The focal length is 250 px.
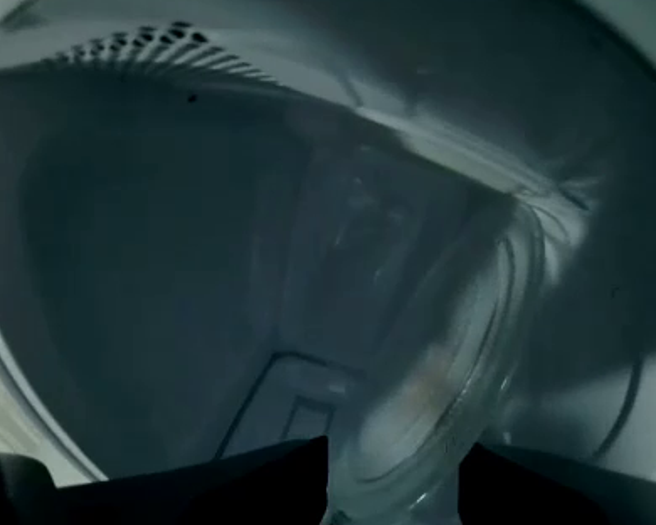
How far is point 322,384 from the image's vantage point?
1.168ft

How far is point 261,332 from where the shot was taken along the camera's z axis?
0.327 meters

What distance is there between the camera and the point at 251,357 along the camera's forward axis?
31.0 centimetres

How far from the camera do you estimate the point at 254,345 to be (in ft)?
1.031

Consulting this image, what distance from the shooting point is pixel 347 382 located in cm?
35.8

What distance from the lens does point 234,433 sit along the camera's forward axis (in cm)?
26.4

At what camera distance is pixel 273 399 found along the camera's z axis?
322 millimetres

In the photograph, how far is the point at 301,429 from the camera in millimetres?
300

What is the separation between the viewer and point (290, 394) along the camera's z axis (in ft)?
1.112
